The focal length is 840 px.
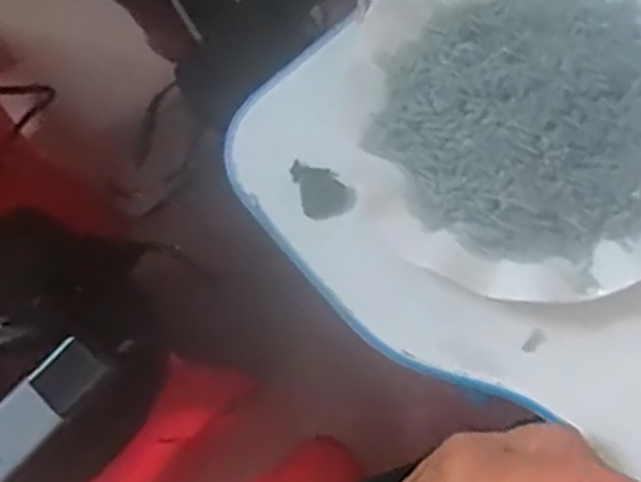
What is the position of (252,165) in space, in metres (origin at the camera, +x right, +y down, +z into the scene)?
(-0.033, -0.038, 0.425)

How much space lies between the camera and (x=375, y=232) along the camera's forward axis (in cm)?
39.7

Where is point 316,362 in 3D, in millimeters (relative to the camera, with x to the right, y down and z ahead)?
(-3, 149, 1044)

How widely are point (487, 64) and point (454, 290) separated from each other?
10.8 cm

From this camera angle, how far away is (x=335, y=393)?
1.04m

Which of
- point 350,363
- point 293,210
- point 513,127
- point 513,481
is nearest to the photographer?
point 513,481

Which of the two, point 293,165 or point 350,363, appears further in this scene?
point 350,363

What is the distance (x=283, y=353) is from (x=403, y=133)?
2.252 ft

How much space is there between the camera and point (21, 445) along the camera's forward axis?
2.255 ft

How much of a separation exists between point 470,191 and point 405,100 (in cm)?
5.3

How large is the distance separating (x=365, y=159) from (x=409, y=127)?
2.7 centimetres

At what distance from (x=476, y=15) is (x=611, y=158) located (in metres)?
0.10

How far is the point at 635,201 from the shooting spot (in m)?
0.37

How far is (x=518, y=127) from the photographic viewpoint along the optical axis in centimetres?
37.3

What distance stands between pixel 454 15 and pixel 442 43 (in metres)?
0.02

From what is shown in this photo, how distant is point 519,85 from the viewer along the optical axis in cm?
37.5

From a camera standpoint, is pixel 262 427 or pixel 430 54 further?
pixel 262 427

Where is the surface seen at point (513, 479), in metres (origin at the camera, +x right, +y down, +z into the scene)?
(0.074, 0.091, 0.313)

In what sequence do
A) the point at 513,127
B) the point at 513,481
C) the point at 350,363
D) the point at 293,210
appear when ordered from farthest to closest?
the point at 350,363 → the point at 293,210 → the point at 513,127 → the point at 513,481

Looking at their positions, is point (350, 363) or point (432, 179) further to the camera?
point (350, 363)

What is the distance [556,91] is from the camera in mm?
369

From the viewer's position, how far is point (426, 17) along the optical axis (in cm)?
41.3

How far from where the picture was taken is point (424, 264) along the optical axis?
0.38m
